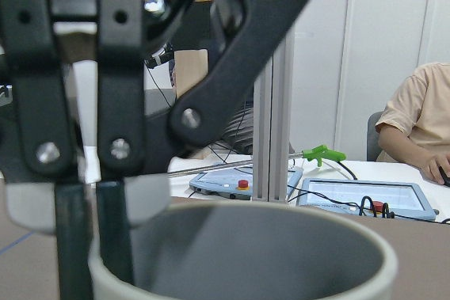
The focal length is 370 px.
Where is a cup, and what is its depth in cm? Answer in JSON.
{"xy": [249, 290], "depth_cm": 15.2}
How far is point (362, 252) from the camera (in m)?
0.12
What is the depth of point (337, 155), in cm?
117.8
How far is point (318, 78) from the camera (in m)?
2.36
